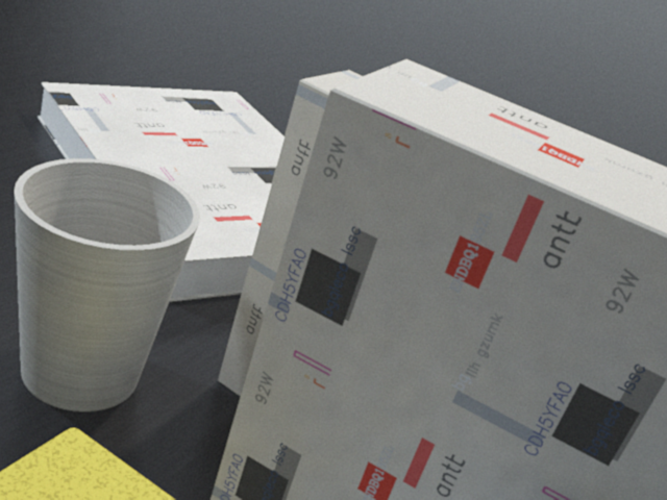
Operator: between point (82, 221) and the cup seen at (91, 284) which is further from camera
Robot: From the camera's viewpoint, the farther of point (82, 221) and the cup seen at (91, 284) is point (82, 221).
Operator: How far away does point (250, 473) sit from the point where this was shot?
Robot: From where the picture was taken, point (250, 473) is about 30.1 cm away.
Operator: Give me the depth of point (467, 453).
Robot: The estimated depth of point (467, 453) from the camera is 25.9 cm.
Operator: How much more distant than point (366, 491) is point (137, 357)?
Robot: Relative to the camera, point (137, 357) is deeper than point (366, 491) by 9.8 cm.
